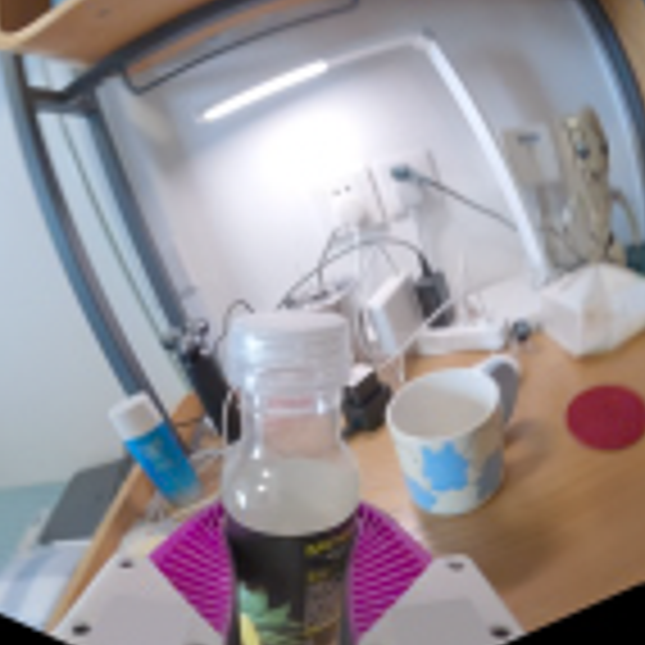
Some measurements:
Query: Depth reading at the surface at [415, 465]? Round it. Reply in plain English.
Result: The estimated depth of the surface at [415, 465] from the camera is 37 cm.
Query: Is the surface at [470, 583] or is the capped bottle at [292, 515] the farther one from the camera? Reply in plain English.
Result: Of the surface at [470, 583] and the capped bottle at [292, 515], the more distant from the viewpoint is the capped bottle at [292, 515].
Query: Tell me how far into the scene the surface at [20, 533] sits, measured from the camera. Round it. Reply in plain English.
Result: The estimated depth of the surface at [20, 533] from the camera is 59 cm.
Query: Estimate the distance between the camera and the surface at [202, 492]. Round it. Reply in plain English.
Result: In this image, the depth of the surface at [202, 492] is roughly 51 cm.
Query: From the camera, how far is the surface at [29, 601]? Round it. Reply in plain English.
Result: Judging by eye, the surface at [29, 601] is 34 cm from the camera.
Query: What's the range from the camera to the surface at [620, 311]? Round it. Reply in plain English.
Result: Measured from the camera, the surface at [620, 311] is 51 cm away.
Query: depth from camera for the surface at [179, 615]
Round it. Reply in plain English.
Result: Relative to the camera, the surface at [179, 615] sits at a depth of 6 cm.
